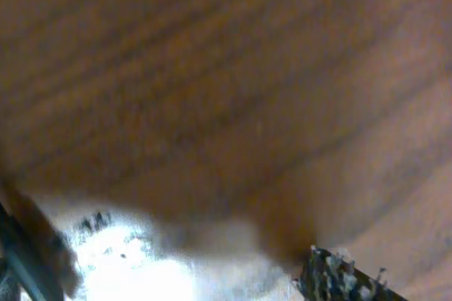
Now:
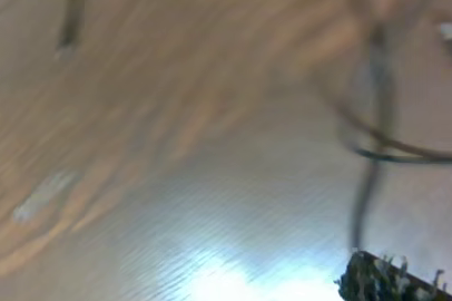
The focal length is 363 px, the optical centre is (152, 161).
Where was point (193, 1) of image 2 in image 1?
out of view
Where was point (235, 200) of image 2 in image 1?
out of view
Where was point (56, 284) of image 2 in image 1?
out of view
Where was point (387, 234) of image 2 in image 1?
out of view
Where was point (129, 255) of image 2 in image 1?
out of view
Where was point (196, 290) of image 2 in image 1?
out of view
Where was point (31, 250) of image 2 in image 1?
out of view
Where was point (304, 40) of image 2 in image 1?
out of view
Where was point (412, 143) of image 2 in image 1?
out of view
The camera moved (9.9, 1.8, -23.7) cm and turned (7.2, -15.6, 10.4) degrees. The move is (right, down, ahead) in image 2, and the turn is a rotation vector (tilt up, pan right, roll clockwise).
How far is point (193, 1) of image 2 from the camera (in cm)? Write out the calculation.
In image 1: out of view, so can't triangulate
Depth ≈ 27.4 cm
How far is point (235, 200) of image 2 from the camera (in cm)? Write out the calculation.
In image 1: out of view, so can't triangulate
Depth ≈ 29.6 cm
